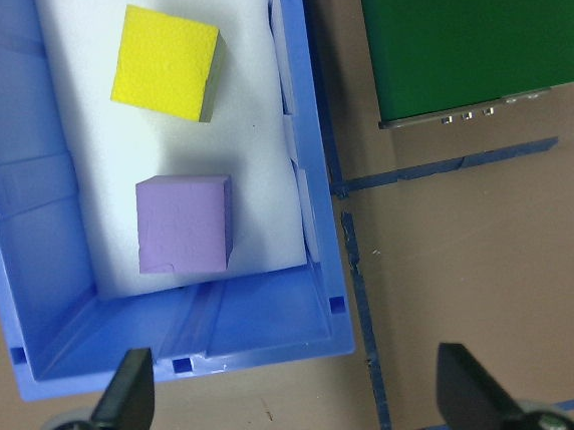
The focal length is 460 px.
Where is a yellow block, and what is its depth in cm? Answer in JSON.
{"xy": [165, 60], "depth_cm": 29.6}
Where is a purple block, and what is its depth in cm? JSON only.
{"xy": [184, 223], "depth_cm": 30.4}
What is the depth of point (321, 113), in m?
0.382
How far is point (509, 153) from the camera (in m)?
0.382
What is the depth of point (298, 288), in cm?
33.9
